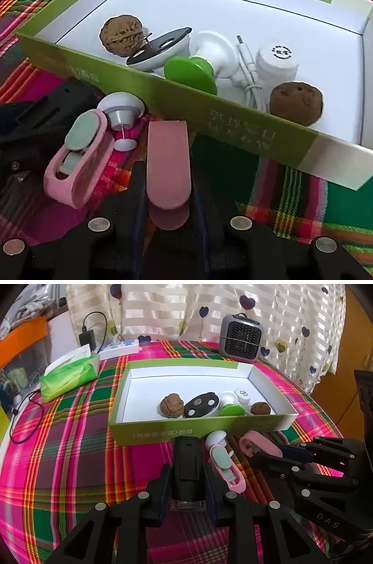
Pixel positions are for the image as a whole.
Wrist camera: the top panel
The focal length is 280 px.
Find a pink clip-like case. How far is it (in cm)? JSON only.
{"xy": [167, 172], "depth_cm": 10.8}
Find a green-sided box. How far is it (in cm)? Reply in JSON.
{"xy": [344, 153], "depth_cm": 10.3}
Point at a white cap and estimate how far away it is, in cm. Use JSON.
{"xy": [276, 61], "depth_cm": 15.6}
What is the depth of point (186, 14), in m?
0.229
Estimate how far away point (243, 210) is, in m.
0.121
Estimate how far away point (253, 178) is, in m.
0.131
